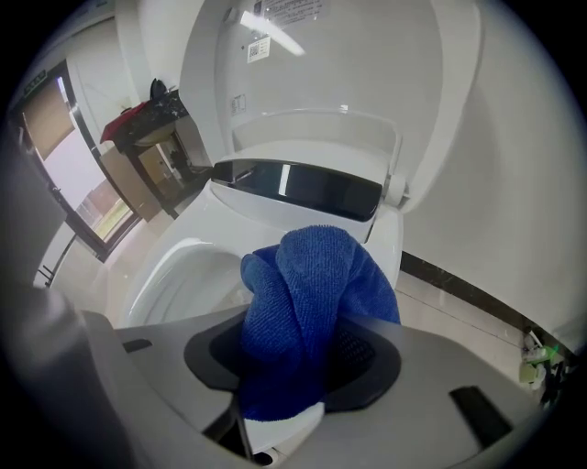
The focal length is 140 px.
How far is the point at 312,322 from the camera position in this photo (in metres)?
0.075

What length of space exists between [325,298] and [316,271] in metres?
0.018

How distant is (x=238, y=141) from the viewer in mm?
261

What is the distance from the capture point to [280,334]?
68 mm

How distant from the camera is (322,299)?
0.081 metres

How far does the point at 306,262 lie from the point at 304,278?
0.010m

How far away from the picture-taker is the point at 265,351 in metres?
0.064

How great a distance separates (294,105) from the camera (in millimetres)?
161

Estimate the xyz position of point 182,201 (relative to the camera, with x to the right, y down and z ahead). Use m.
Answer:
(-0.696, -0.209, 0.718)

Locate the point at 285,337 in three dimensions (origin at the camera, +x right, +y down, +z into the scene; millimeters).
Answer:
(-5, 59, 68)

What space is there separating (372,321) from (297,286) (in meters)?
0.050

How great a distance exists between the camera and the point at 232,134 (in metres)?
0.255

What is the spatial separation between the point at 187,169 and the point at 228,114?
0.934 meters

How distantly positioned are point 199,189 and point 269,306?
38.32 inches

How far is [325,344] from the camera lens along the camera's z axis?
0.231 ft

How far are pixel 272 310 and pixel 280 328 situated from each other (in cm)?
1.2

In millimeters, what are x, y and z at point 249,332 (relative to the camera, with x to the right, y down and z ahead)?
(-26, 56, 68)

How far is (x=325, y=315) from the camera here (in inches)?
3.06
